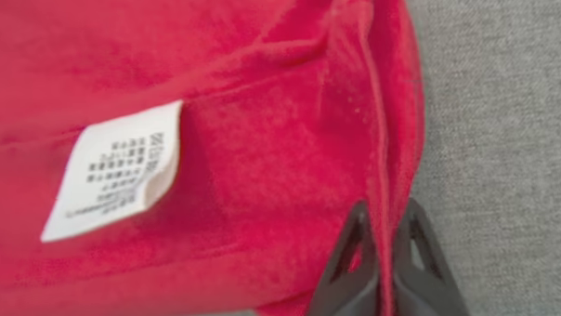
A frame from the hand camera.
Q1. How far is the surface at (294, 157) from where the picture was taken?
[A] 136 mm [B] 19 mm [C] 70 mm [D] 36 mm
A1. [A]

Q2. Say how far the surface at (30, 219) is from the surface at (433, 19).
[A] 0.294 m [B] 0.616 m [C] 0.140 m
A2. [C]

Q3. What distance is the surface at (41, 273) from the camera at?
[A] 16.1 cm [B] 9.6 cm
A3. [A]

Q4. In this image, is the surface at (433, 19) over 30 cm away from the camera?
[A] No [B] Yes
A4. [A]

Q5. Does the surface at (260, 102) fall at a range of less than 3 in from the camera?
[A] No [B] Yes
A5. [A]

